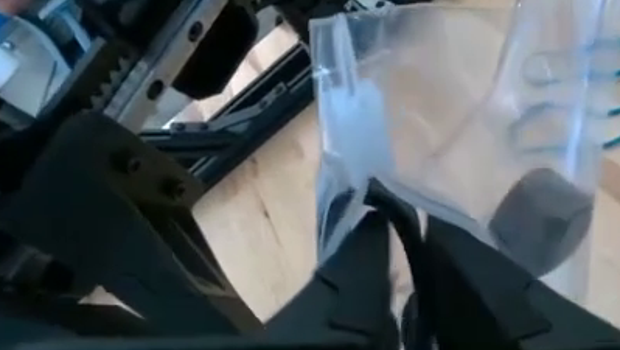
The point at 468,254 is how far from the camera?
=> 8.0 cm.
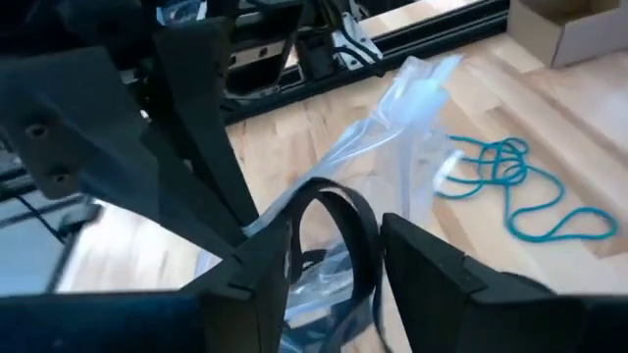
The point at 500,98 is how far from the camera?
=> 36.1 cm.
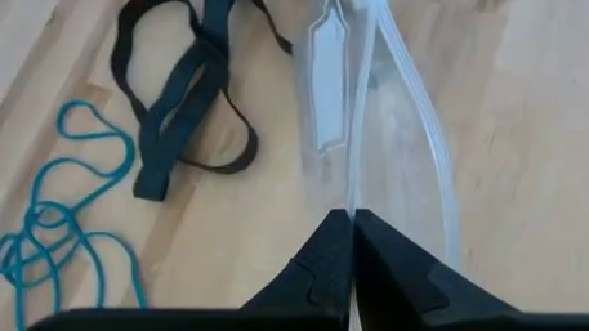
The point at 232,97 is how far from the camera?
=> 25.2 cm.
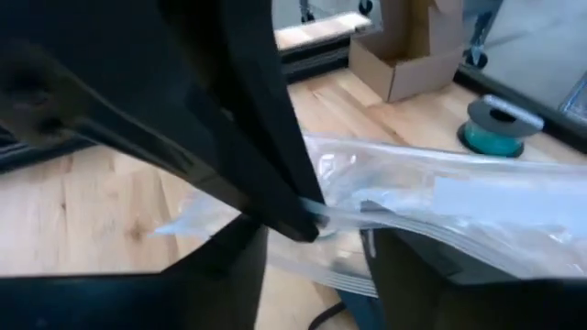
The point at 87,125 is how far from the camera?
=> 7.7 cm.
